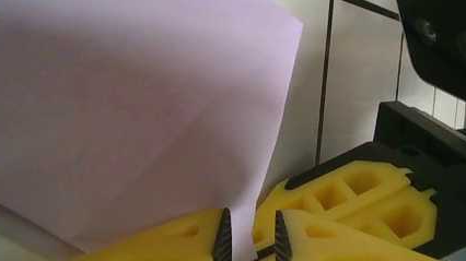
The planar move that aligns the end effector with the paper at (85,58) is 3cm to the left and 4cm up.
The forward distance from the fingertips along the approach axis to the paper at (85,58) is 1cm.
